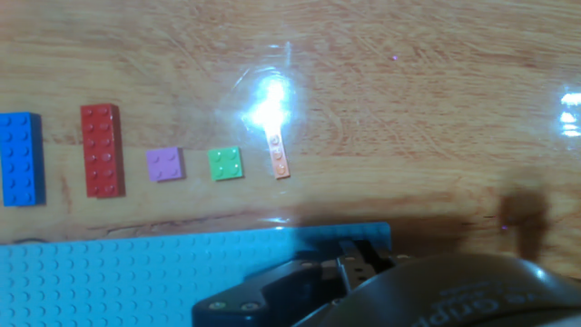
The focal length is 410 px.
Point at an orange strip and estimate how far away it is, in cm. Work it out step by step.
Position in the image: (273, 134)
Edges: (273, 131), (282, 177)
Apparent size = sqrt((282 - 273)**2 + (177 - 131)**2) = 47 px
Physical size ~ 2.6 cm
Distance = focal length * physical size / apparent size = 410 * 2.6 / 47 = 22.7 cm
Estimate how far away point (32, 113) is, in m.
0.221
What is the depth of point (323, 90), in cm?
22.4
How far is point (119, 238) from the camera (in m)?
0.222
